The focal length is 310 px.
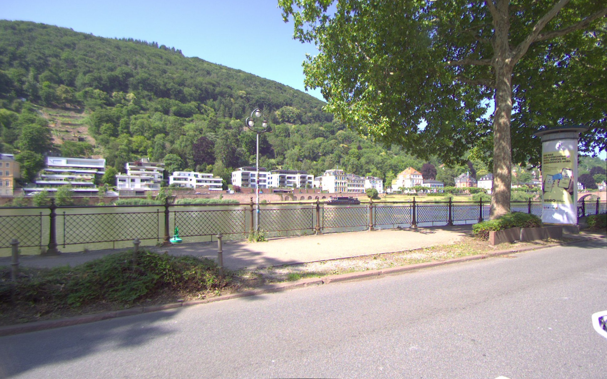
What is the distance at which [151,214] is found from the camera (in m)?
8.50

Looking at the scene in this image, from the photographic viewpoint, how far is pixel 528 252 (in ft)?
28.4

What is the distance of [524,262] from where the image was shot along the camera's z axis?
7238mm

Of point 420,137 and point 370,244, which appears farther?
point 420,137

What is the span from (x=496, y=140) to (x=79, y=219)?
43.3 feet

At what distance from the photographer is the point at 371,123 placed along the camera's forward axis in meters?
10.2

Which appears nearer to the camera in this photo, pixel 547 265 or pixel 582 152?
pixel 547 265

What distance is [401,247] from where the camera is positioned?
8668mm

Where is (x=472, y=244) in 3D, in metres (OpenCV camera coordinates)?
(4.96, 1.53, 9.27)

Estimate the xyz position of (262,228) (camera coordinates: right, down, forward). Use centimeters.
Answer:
(-134, 110, 976)

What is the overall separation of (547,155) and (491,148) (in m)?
4.04

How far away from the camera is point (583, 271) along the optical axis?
6.33 meters

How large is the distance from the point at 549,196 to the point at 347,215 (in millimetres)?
8975

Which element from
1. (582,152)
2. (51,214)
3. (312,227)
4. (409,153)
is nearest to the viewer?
(51,214)

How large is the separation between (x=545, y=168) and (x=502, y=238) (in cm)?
591

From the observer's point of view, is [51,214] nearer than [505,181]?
Yes

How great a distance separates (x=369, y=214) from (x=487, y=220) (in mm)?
4168

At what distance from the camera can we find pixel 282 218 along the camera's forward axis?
34.6 ft

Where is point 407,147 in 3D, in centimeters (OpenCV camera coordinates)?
(420, -174, 1285)

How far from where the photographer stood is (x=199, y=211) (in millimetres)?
9130

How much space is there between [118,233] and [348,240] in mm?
6346

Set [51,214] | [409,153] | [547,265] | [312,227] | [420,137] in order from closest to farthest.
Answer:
[547,265] < [51,214] < [312,227] < [409,153] < [420,137]

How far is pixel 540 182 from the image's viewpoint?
44.8 feet
